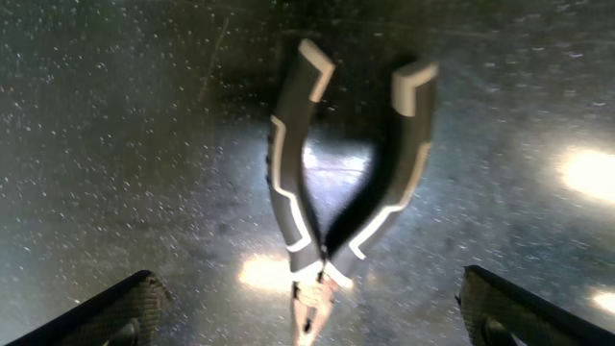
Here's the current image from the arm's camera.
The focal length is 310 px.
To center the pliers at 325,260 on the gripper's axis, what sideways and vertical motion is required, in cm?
It's 0.8cm to the right and 2.5cm down.
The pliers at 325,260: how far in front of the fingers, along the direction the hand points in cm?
4.1cm in the pointing direction.
